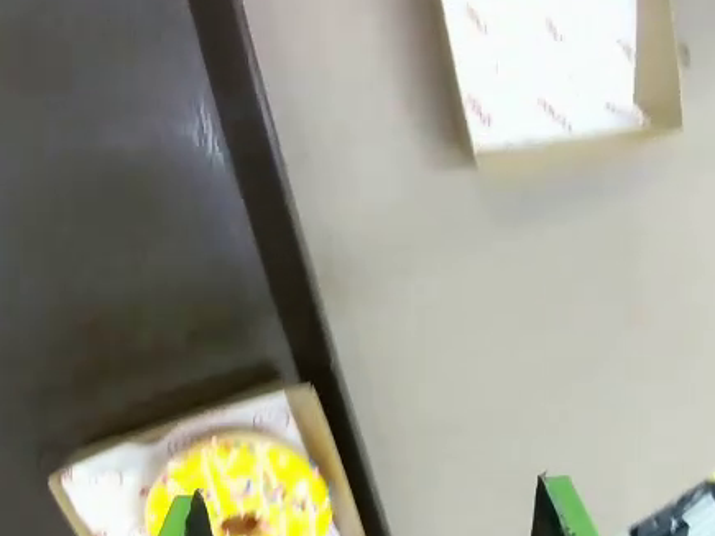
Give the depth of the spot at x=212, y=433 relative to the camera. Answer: 266 millimetres
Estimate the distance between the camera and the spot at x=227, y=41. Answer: 223 millimetres
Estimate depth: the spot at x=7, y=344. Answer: 244 millimetres
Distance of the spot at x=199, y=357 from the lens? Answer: 272 millimetres
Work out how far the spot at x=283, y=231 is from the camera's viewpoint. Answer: 251 millimetres
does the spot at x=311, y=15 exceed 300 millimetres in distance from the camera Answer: Nope
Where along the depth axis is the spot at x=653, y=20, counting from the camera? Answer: 274 millimetres
